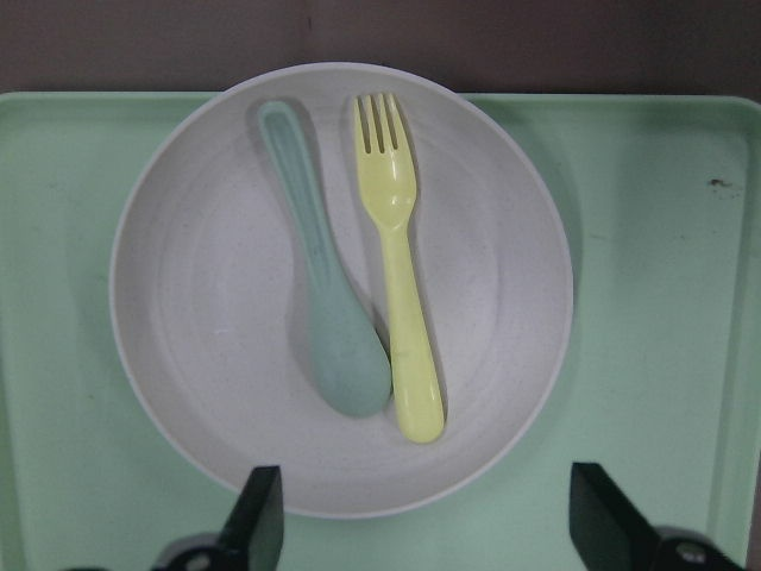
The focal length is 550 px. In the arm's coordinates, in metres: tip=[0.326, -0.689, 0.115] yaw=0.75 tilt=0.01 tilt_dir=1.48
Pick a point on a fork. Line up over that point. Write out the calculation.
Fork: pixel (387, 179)
Spot straight below the gripper: (408, 391)
Error right in the picture ≈ -0.008 m
Error up in the picture ≈ 0.097 m
Picture right, in the arm's axes = (cos(yaw), sin(yaw)) = (cos(0.75), sin(0.75)) = (0.732, 0.682)
Picture up, in the arm's axes = (-sin(yaw), cos(yaw)) = (-0.682, 0.732)
Move = error right · picture right + error up · picture up = -0.008 · (0.732, 0.682) + 0.097 · (-0.682, 0.732) = (-0.072, 0.066) m
New position = tip + move = (0.326, -0.689) + (-0.072, 0.066) = (0.254, -0.623) m
Distance to move = √((-0.072)² + 0.066²) = 0.098 m
Lined up to begin with (within 0.02 m)? 0.098 ≥ 0.02, so no
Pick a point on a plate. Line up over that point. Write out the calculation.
Plate: pixel (209, 280)
Spot straight below the gripper: (408, 391)
Error right in the picture ≈ -0.090 m
Error up in the picture ≈ 0.054 m
Picture right, in the arm's axes = (cos(yaw), sin(yaw)) = (cos(0.75), sin(0.75)) = (0.732, 0.682)
Picture up, in the arm's axes = (-sin(yaw), cos(yaw)) = (-0.682, 0.732)
Move = error right · picture right + error up · picture up = -0.090 · (0.732, 0.682) + 0.054 · (-0.682, 0.732) = (-0.103, -0.022) m
New position = tip + move = (0.326, -0.689) + (-0.103, -0.022) = (0.223, -0.711) m
Distance to move = √((-0.103)² + (-0.022)²) = 0.105 m
Lined up to begin with (within 0.02 m)? 0.105 ≥ 0.02, so no
